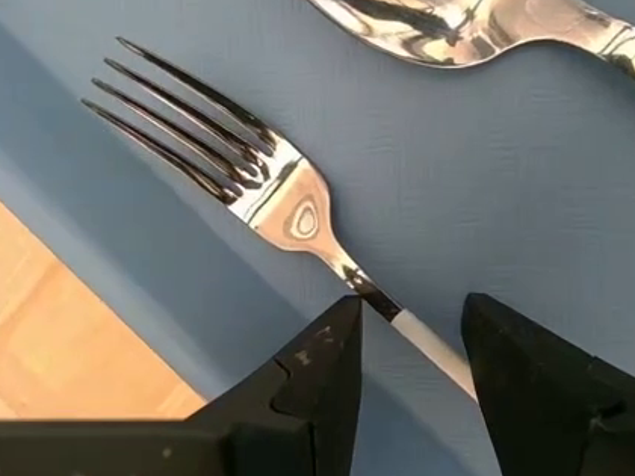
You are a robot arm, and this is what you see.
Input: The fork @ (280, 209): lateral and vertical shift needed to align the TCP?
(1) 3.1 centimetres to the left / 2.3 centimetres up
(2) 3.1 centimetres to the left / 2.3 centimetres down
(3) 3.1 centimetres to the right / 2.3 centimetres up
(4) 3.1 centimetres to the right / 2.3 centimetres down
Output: 1
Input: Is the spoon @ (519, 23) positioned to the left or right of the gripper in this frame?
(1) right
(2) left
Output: 1
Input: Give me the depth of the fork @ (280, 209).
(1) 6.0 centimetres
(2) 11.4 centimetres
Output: 2
